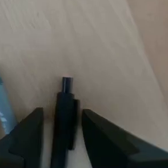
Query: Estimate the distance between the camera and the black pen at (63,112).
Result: Roughly 10.3 centimeters.
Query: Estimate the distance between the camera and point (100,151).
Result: Roughly 8.1 centimeters.
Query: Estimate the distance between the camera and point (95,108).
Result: Roughly 11.3 centimeters.
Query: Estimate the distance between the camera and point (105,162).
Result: Roughly 7.6 centimeters.
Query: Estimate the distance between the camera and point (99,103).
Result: Roughly 11.3 centimeters.
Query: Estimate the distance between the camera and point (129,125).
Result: Roughly 11.8 centimeters.
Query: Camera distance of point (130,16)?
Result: Roughly 11.5 centimeters.
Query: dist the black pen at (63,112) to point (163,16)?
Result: Roughly 8.1 centimeters.
